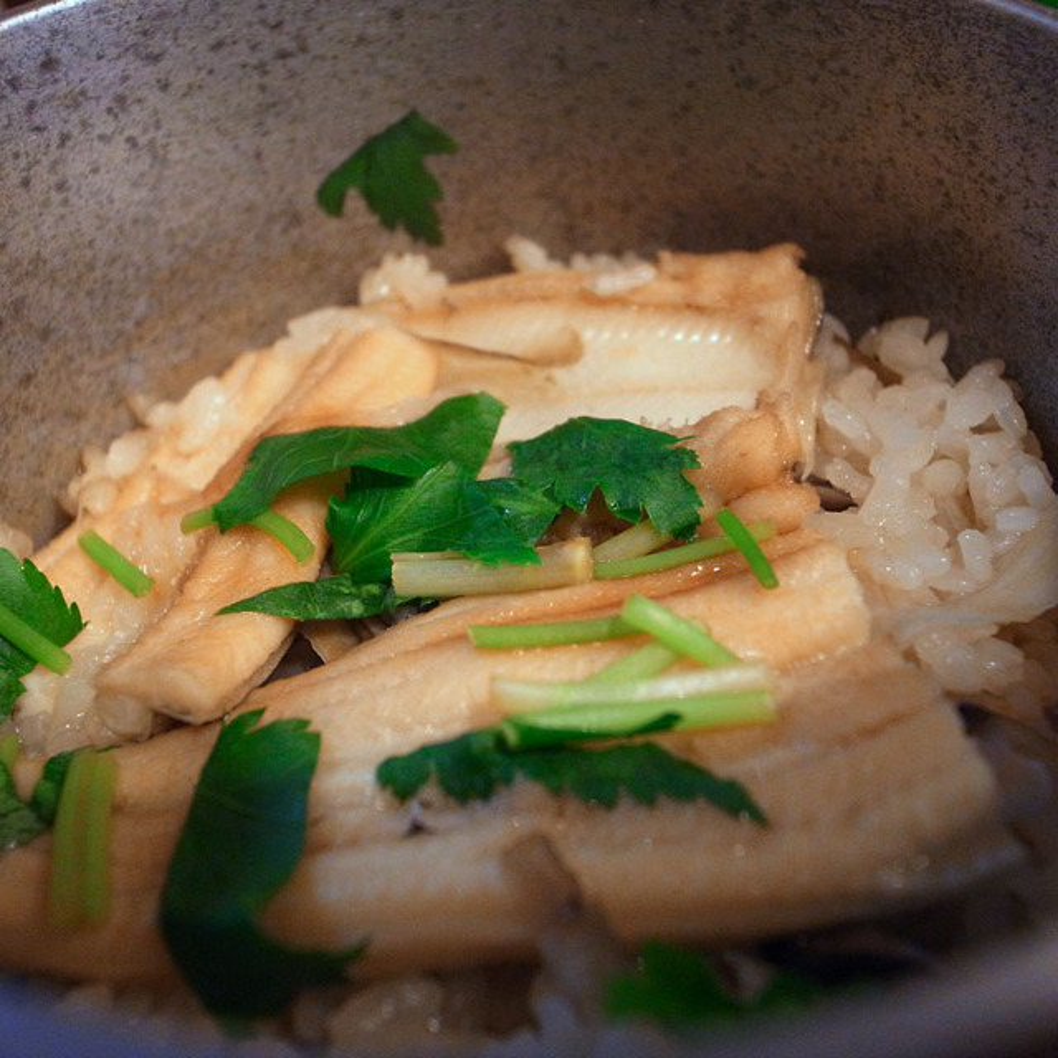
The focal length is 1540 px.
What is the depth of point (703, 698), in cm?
16.3
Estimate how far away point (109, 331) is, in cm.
22.7
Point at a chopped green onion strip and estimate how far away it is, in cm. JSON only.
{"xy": [629, 690], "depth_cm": 16.4}
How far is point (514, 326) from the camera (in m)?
0.23
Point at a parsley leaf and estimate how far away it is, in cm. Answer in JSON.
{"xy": [561, 774], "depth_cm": 16.2}
